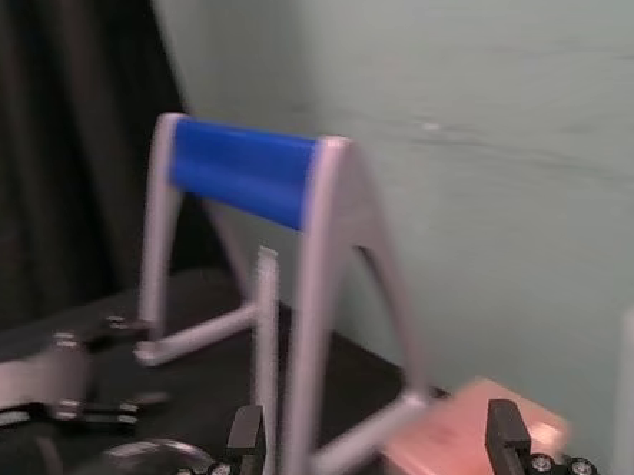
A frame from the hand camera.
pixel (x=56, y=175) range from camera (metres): 1.04
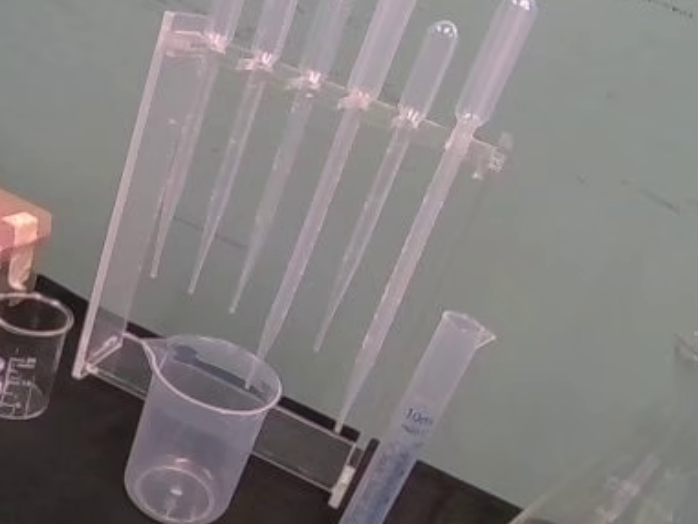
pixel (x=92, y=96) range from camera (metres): 0.67
